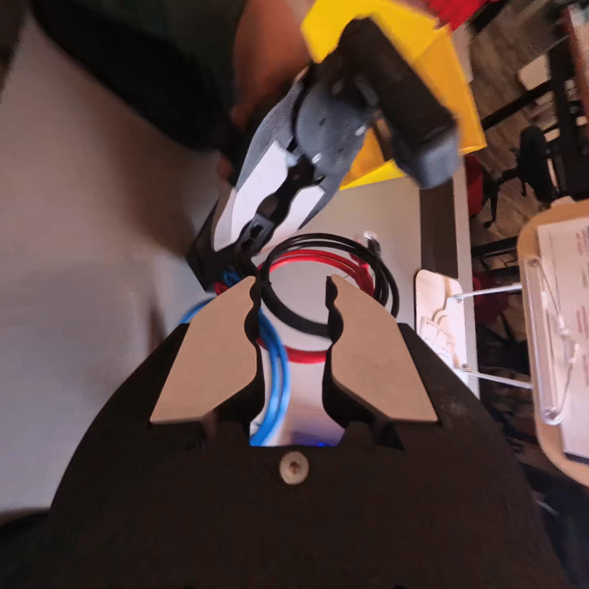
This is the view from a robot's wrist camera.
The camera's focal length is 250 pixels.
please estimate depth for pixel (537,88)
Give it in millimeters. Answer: 1686 mm.
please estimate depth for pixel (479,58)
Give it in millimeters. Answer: 2967 mm.
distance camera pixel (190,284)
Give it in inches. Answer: 9.9 in.
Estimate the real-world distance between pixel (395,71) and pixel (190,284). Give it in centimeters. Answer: 22.7 cm.
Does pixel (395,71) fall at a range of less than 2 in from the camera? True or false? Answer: False.
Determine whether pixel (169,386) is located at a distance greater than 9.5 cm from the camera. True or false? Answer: False.
